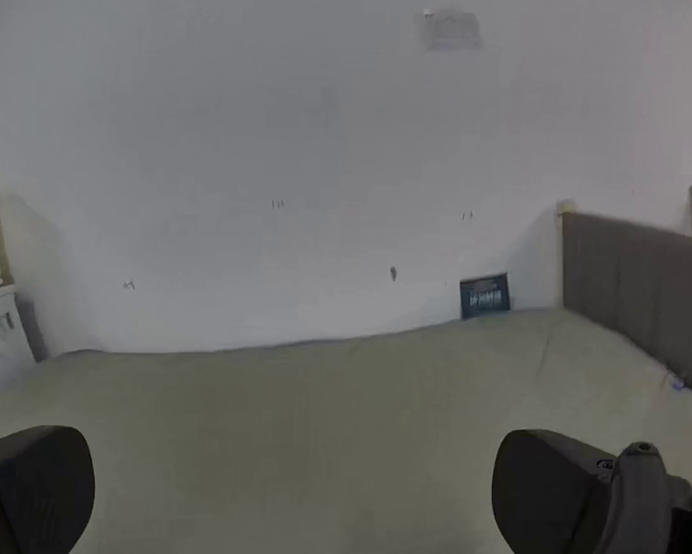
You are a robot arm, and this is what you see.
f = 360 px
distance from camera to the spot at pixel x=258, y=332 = 1244 mm.
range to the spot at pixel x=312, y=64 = 1037 mm.
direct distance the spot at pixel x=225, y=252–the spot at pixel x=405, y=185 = 646 mm.
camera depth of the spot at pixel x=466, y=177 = 1121 mm.
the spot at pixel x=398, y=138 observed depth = 1094 mm.
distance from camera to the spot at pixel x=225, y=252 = 1181 mm.
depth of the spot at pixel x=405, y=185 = 1129 mm.
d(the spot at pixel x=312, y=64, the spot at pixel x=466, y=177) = 629 mm.
